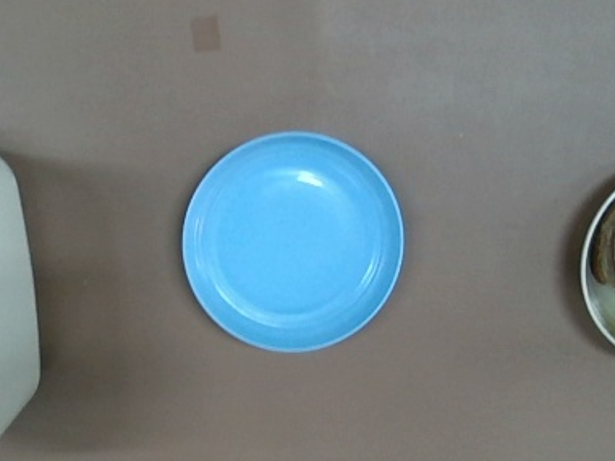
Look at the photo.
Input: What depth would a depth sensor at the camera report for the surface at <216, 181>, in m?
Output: The depth is 0.554 metres.
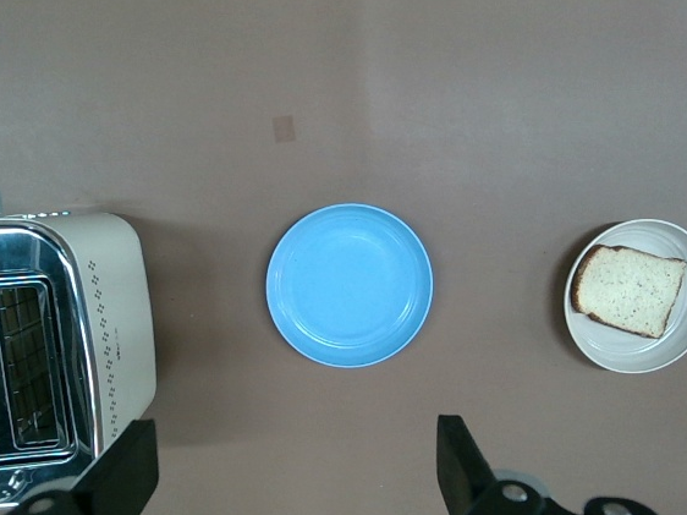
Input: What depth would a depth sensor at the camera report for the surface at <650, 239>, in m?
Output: The depth is 0.607 metres.
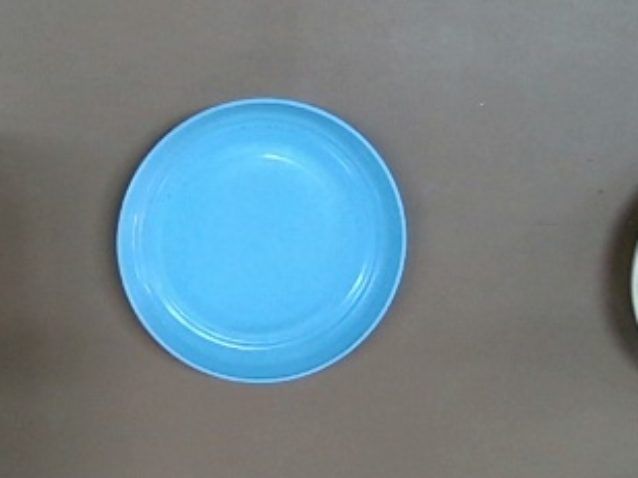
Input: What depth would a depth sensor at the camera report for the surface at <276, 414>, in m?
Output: The depth is 0.599 metres.
